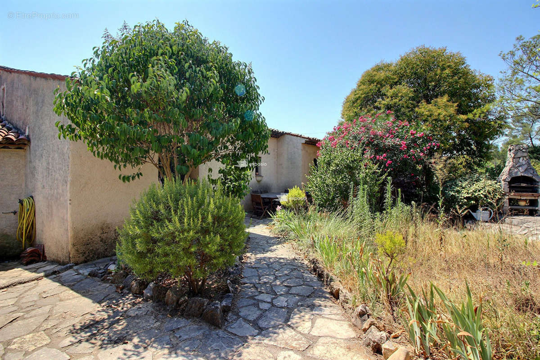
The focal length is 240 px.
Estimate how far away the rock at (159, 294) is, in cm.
313.1
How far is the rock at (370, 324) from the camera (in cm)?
239.3
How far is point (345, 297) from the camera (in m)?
2.957
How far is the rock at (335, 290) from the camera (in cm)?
321.2
